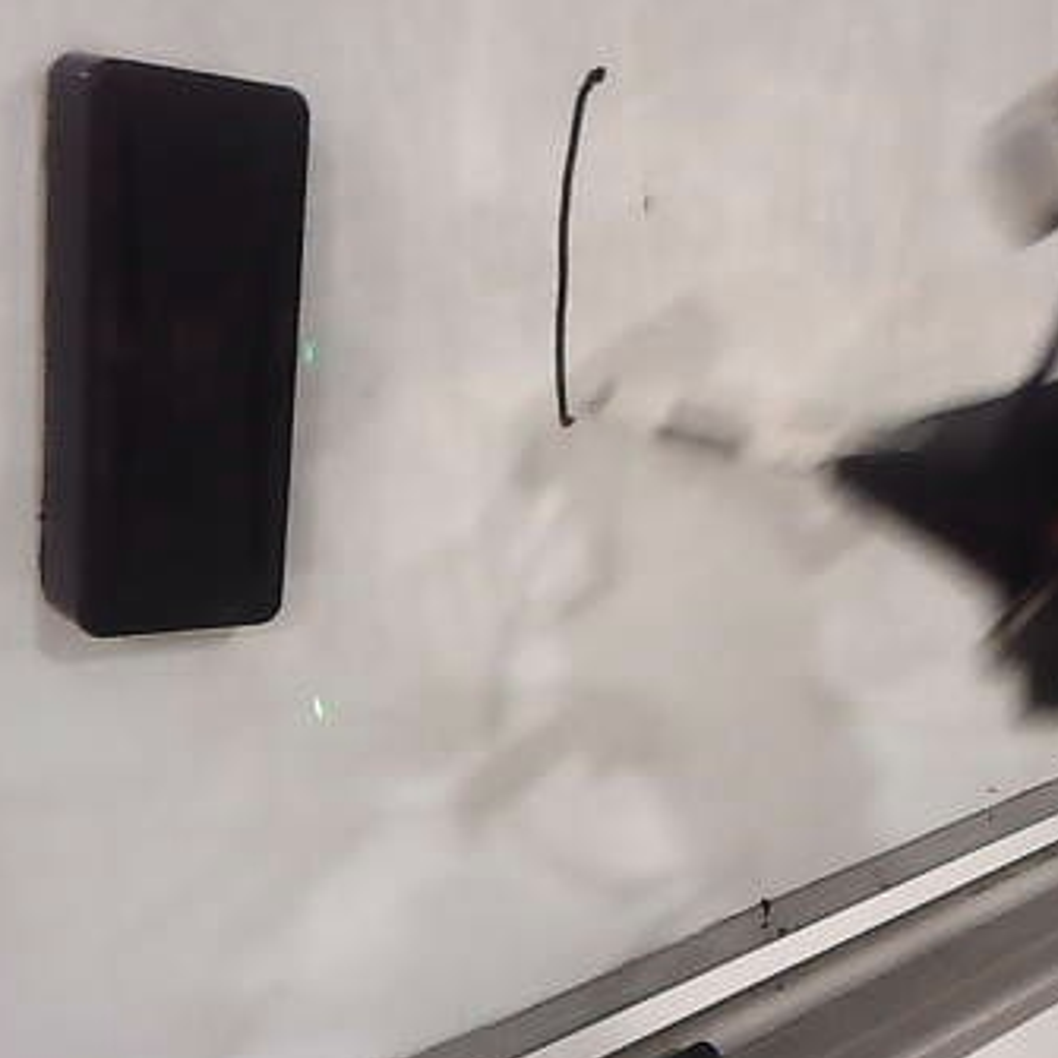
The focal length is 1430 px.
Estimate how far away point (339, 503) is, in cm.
38.1
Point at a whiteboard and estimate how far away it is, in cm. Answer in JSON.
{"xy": [7, 901], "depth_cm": 35.9}
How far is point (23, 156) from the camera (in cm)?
30.9
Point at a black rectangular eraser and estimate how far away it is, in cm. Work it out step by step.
Location: (175, 165)
Endpoints: (170, 631), (179, 72)
Size in pixels = √((179 − 170)² + (631 − 72)²) = 559 px
Real size ≈ 12.4 cm
Depth = focal length × real size / size in pixels = 1430 × 12.4 / 559 = 31.7 cm
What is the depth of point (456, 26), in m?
0.361
